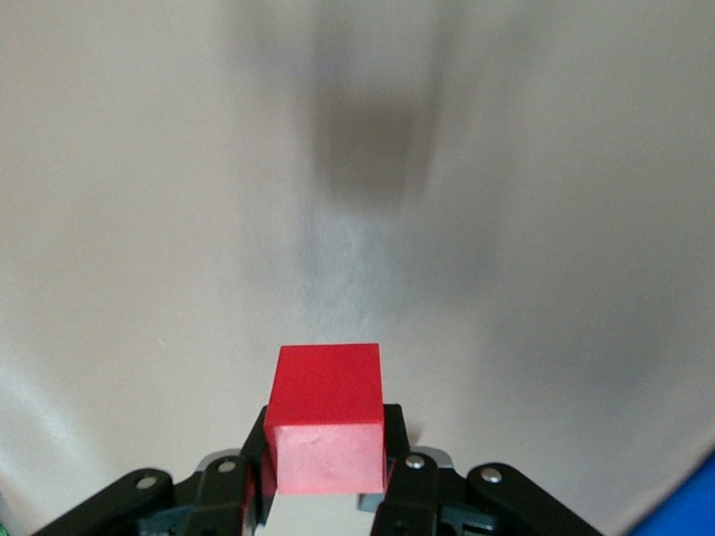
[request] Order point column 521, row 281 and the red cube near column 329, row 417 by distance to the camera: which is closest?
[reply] the red cube near column 329, row 417
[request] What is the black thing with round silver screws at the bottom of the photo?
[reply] It is a robot gripper with two fingers.
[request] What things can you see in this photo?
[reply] A red cube, a black gripper, a shiny metallic surface and a bit of something blue in the corner.
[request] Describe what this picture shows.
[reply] A black gripper holds a red block in front of a smooth, shiny silver-grey surface, with something blue at the lower right corner.
